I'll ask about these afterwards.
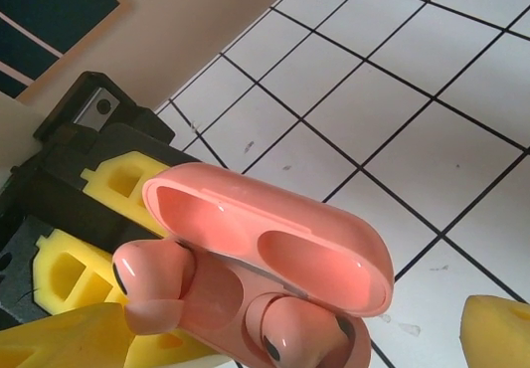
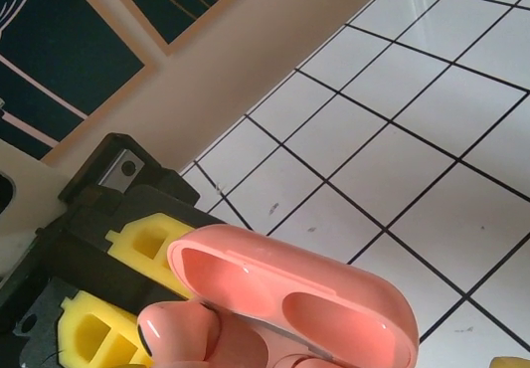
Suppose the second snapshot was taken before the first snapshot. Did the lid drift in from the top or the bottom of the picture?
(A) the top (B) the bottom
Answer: B
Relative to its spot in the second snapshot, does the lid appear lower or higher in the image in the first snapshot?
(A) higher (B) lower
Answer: A
